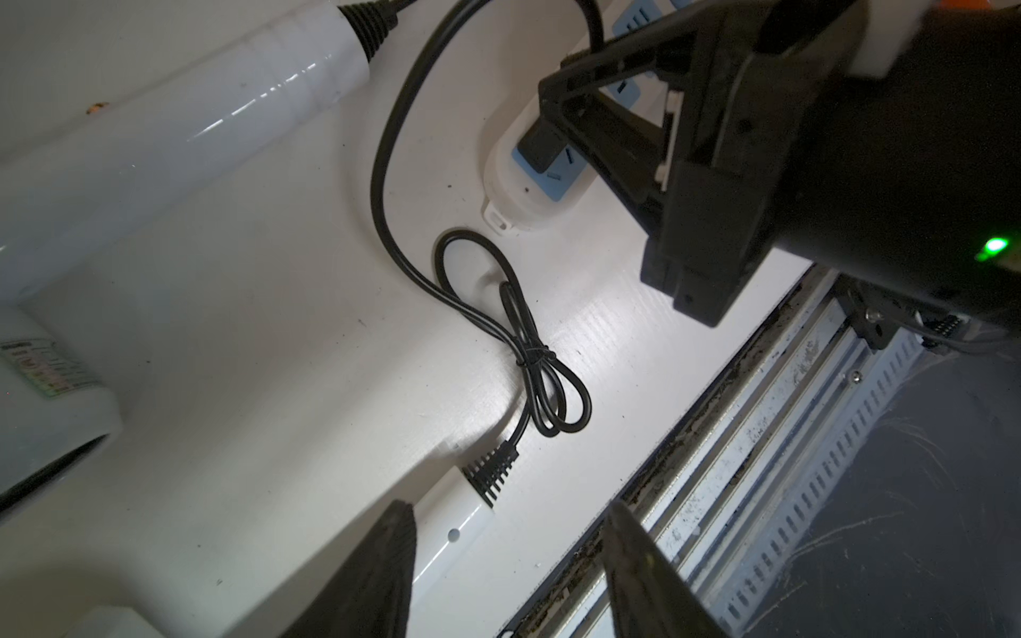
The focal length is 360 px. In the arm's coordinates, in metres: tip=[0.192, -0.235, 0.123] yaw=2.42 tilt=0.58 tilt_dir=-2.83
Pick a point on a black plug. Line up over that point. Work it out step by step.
Black plug: pixel (544, 147)
Spot straight below the gripper: (447, 419)
Gap right in the image ≈ 0.044 m
Gap up in the image ≈ 0.133 m
Image right, in the arm's axes = (cos(yaw), sin(yaw)) = (cos(2.42), sin(2.42)) = (-0.751, 0.661)
Image up, in the arm's axes = (-sin(yaw), cos(yaw)) = (-0.661, -0.751)
Move = gap right × image right + gap up × image up = 0.044 × (-0.751, 0.661) + 0.133 × (-0.661, -0.751) = (-0.121, -0.071) m
Goal = tip + move = (0.192, -0.235) + (-0.121, -0.071) = (0.071, -0.306) m
Length of the move = √((-0.121)² + (-0.071)²) = 0.140 m
Lined up already (within 0.02 m)? 0.140 ≥ 0.02, so no
